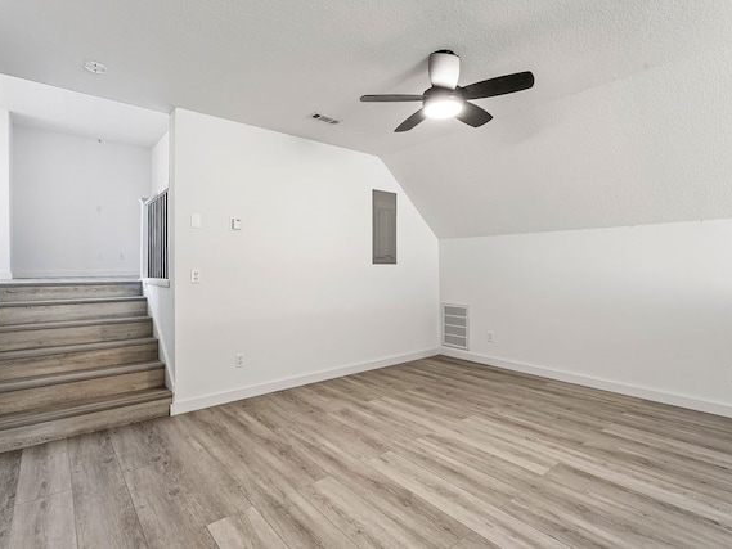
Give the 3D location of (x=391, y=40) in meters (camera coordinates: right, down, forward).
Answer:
(0.16, -1.46, 2.42)

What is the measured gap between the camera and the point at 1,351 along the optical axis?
3175 millimetres

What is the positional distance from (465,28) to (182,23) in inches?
65.5

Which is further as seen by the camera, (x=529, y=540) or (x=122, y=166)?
(x=122, y=166)

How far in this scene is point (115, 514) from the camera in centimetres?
197

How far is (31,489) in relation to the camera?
2.20m

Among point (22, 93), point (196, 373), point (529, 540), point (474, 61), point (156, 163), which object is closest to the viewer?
point (529, 540)

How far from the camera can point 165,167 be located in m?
4.78

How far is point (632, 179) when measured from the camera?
3422 mm

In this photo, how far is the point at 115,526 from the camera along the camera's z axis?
188cm

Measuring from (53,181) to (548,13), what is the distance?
6.74 metres

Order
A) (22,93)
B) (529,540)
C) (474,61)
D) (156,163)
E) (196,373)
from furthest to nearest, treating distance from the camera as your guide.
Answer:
(156,163), (22,93), (196,373), (474,61), (529,540)

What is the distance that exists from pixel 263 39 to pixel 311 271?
2385 millimetres

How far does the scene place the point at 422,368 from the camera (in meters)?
4.89

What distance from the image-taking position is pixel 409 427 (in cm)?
306

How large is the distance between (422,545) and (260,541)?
2.42ft

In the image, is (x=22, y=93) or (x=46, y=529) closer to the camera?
(x=46, y=529)

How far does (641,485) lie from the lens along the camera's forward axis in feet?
7.25

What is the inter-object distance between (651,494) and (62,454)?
12.0 feet

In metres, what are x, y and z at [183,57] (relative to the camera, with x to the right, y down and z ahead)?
(-1.24, -1.48, 2.62)

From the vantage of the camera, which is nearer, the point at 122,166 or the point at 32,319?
the point at 32,319

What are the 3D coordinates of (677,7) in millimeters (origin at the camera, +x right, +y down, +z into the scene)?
(1654, -1421, 2061)

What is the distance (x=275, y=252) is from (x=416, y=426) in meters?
2.17
